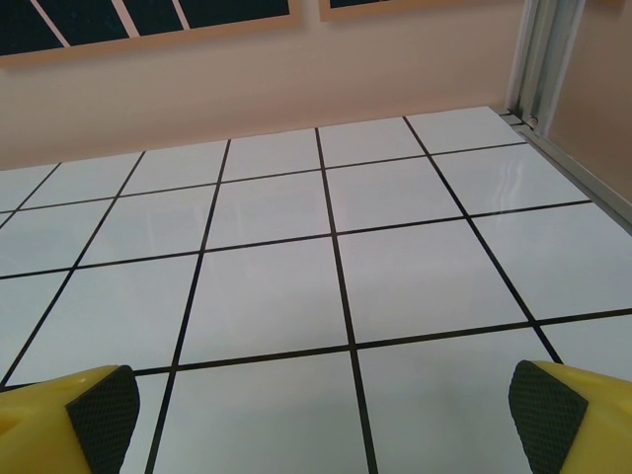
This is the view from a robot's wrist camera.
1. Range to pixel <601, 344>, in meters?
0.199 m
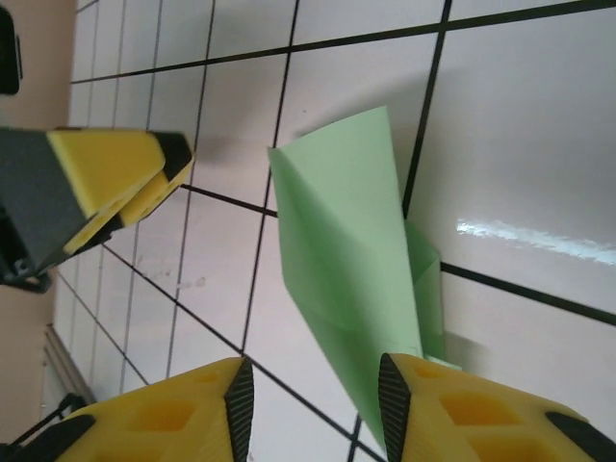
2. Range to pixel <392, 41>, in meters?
0.180 m
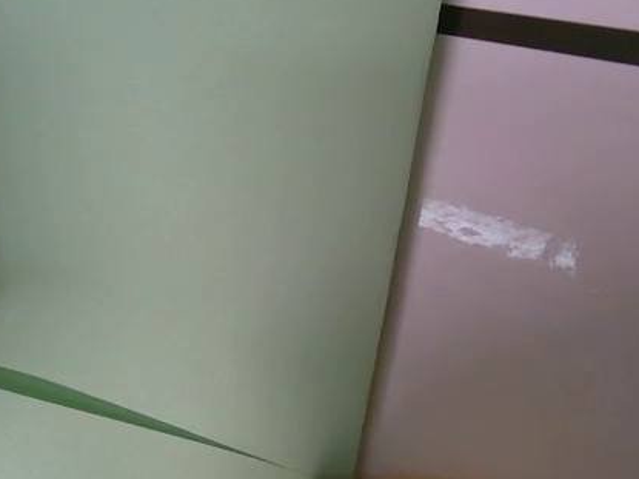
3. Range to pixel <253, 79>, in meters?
0.098 m
